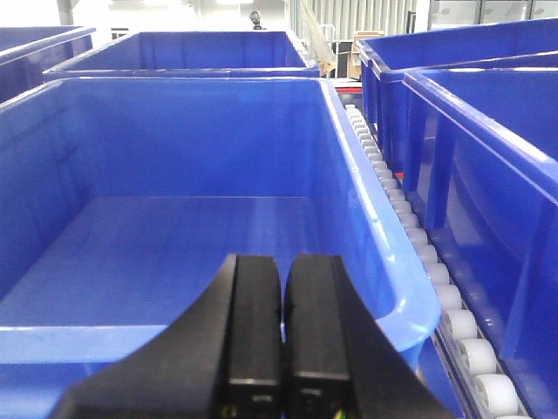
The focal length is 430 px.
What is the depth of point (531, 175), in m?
0.283
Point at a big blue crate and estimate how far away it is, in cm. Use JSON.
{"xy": [256, 52], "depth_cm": 95.2}
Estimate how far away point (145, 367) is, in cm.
7.0
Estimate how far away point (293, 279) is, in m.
0.108
